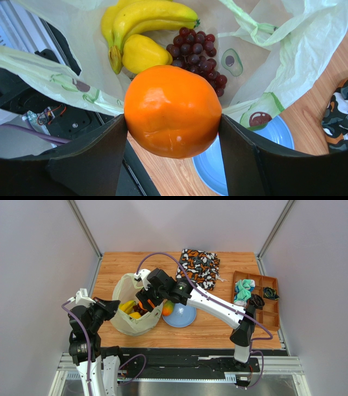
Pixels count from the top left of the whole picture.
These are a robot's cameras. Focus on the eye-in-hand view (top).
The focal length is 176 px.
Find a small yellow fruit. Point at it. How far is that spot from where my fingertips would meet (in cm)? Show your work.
Where the fingertips would meet: pixel (170, 117), depth ≈ 14.9 cm
Small yellow fruit: pixel (143, 55), depth ≈ 31.4 cm
Ahead = object depth - fingertip depth = 31.4 - 14.9 = 16.5 cm
Right of the fingertips ≈ -5.0 cm
Down from the fingertips ≈ -9.3 cm
Total distance = sqrt(ahead^2 + right^2 + down^2) = sqrt(16.5^2 + (-5.0)^2 + (-9.3)^2) = 19.6 cm
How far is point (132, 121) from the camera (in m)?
0.13
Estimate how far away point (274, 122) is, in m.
0.35
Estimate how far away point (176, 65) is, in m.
0.31
